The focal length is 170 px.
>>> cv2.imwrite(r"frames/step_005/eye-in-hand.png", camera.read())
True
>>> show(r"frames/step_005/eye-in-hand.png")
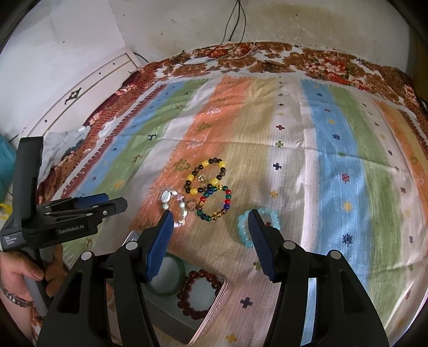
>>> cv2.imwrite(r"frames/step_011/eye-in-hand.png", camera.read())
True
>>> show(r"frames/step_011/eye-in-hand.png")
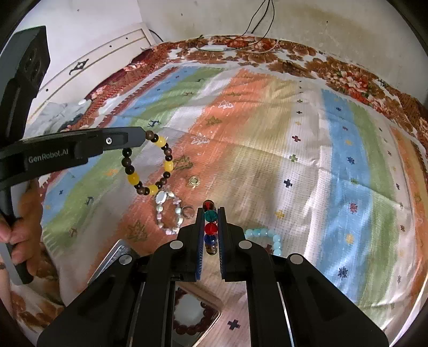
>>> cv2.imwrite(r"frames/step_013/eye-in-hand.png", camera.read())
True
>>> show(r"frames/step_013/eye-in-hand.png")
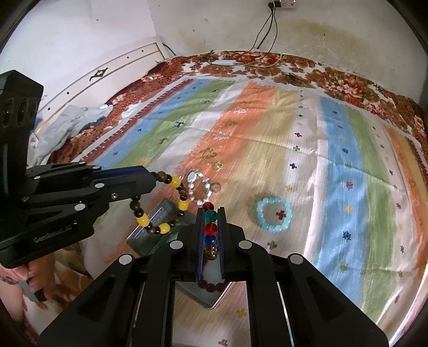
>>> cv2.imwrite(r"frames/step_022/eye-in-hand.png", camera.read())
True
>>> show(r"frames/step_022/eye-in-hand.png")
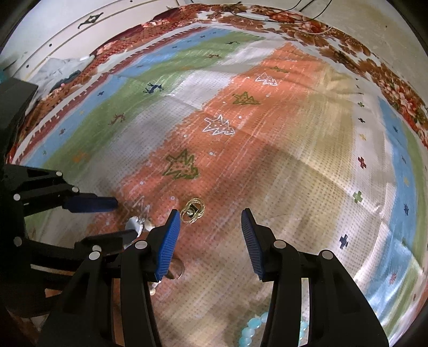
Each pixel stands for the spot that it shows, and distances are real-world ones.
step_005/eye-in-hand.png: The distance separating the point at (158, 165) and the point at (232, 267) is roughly 265mm.
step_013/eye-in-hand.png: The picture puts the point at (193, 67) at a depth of 873mm.
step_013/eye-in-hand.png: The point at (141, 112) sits 588mm from the camera.
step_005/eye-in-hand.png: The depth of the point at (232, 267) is 202mm.
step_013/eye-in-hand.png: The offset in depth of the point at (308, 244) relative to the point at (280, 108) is -261mm.
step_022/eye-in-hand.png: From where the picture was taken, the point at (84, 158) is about 181mm away.
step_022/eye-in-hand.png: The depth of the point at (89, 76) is 333mm.
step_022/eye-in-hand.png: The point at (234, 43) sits 319mm from the camera.
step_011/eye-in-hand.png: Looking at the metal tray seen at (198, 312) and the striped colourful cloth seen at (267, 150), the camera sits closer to the metal tray.
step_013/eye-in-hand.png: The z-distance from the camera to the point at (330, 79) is 589mm.
